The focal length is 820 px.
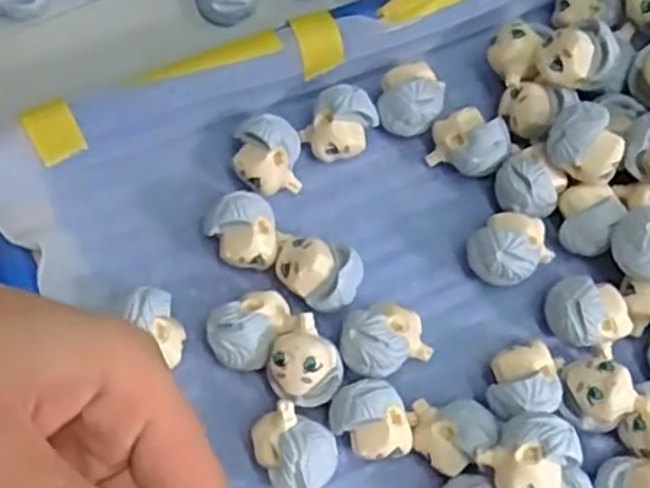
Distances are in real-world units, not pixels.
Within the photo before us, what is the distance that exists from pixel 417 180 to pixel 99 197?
115 mm

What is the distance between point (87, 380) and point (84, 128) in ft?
0.391

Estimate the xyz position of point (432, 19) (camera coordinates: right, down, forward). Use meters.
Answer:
(0.039, -0.082, 0.299)

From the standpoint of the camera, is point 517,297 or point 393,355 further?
point 517,297

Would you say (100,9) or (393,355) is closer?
(393,355)

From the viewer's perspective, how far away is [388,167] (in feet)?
0.996

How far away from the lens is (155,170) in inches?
11.55

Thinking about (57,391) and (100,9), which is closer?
(57,391)

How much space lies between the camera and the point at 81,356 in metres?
0.187

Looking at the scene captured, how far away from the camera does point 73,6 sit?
32.1 centimetres

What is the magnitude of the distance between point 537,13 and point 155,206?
0.553 ft

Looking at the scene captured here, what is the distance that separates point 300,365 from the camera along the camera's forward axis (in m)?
0.257

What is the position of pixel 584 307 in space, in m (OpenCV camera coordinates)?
(0.085, 0.021, 0.268)

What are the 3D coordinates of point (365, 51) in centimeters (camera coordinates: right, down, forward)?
(1.5, -7.0, 29.8)

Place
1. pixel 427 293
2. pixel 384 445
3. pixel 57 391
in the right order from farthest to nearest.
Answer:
1. pixel 427 293
2. pixel 384 445
3. pixel 57 391

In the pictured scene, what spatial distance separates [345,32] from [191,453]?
16.5 cm

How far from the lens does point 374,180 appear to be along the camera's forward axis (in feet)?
0.988

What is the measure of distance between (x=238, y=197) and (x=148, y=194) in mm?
37

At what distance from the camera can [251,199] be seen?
0.914 ft

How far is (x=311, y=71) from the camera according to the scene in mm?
295

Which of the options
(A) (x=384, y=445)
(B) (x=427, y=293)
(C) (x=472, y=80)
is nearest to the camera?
(A) (x=384, y=445)

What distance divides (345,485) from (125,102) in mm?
149

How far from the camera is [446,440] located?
0.260 m
